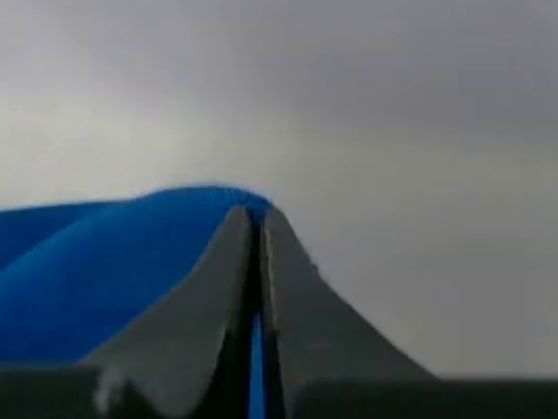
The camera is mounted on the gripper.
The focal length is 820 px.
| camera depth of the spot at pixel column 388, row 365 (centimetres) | 8.2 |
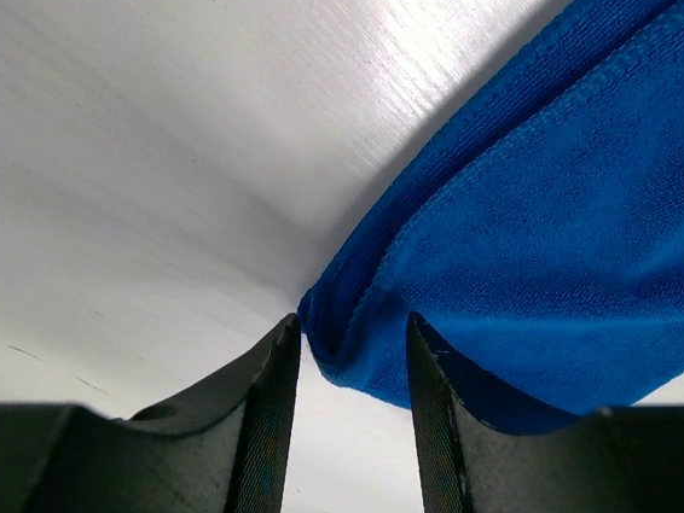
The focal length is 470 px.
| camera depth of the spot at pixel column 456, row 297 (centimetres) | 15.8 |
